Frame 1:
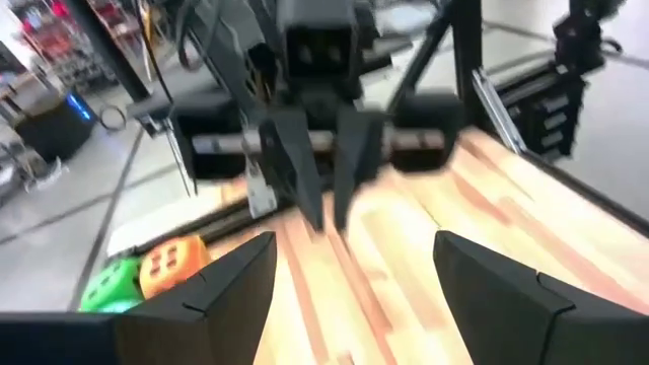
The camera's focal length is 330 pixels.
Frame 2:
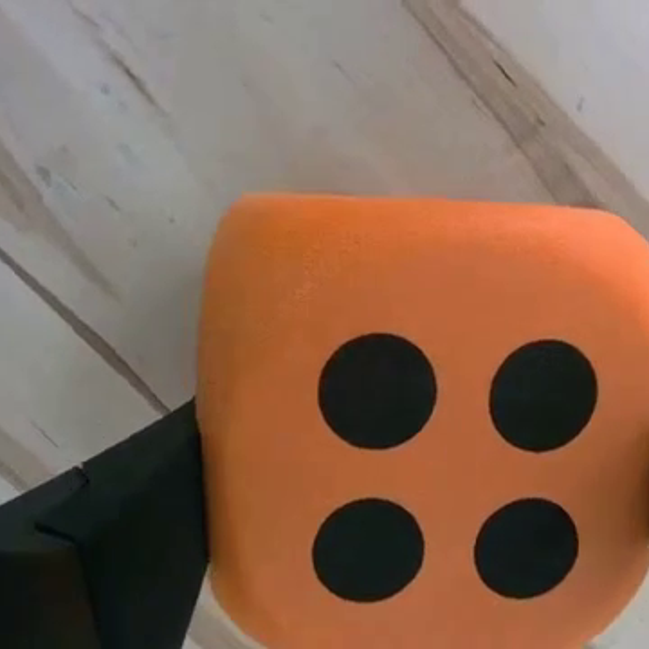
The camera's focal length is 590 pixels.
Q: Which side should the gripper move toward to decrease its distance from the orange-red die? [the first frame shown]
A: Left.
